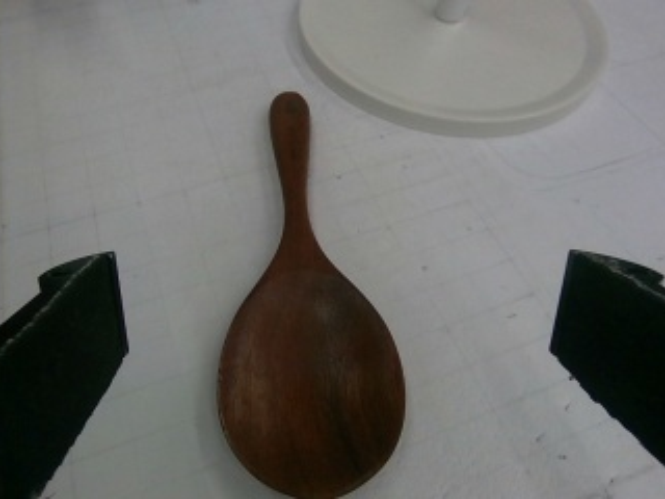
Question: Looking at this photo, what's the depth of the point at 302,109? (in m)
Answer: 0.258 m

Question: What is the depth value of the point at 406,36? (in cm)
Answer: 29.7 cm

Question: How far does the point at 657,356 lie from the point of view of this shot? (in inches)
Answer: 3.2 in

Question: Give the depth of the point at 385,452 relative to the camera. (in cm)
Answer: 16.4 cm

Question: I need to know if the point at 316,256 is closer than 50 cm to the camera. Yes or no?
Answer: yes

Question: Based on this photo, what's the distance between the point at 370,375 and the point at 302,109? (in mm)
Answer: 155 mm

